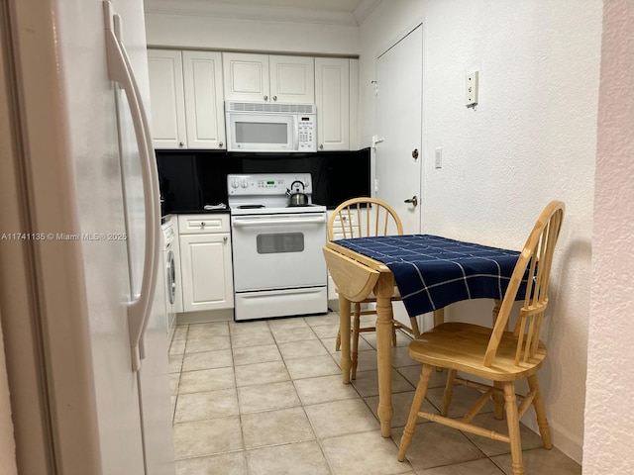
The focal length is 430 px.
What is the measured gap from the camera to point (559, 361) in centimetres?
176

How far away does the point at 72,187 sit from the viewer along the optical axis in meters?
0.58

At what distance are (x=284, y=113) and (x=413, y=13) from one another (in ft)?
4.66

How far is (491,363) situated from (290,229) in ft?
7.68

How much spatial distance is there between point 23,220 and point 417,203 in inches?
103

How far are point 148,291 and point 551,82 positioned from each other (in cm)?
172

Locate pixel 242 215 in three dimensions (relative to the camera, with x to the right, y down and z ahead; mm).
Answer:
(-620, -185, 3527)

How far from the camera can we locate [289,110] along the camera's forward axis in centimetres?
388

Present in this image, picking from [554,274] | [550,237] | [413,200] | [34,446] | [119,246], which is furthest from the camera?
[413,200]

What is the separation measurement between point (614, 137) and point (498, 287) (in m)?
1.06

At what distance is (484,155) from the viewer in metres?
2.19

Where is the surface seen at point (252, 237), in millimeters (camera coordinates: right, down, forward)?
(-544, 4, 3568)

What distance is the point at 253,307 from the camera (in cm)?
365

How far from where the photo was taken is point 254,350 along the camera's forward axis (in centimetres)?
298

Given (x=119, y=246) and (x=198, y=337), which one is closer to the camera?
(x=119, y=246)

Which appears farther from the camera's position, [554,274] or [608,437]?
[554,274]

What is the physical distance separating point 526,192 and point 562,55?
0.56 meters

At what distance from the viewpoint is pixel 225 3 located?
11.8ft

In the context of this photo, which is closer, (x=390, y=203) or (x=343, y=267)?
(x=343, y=267)

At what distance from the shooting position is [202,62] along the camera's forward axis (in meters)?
3.67

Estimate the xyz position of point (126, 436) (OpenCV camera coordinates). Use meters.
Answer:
(-0.37, 0.39, 0.83)

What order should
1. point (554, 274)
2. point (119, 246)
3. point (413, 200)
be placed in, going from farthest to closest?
point (413, 200) > point (554, 274) > point (119, 246)

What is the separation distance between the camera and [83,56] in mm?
652
